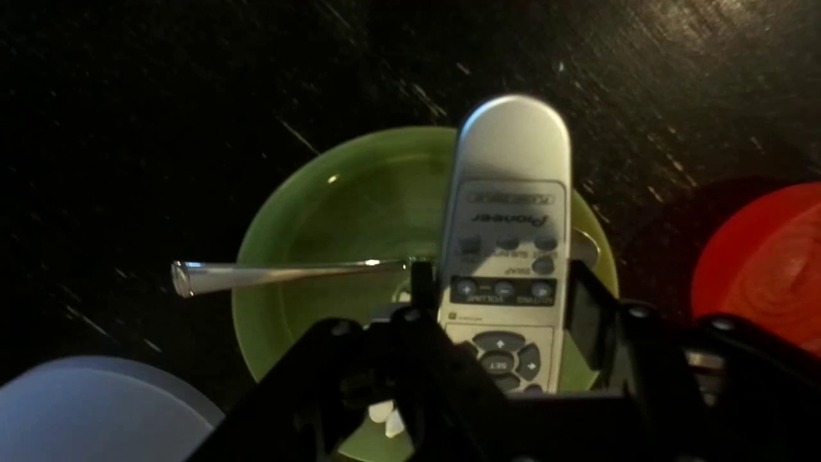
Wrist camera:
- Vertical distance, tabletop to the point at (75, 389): 3.3 centimetres
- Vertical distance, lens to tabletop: 22.4 centimetres
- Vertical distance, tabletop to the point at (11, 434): 7.0 centimetres
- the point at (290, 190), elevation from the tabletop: 1.5 centimetres
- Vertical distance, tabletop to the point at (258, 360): 1.6 centimetres
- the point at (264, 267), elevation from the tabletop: 1.9 centimetres
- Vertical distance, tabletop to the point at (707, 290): 2.1 centimetres
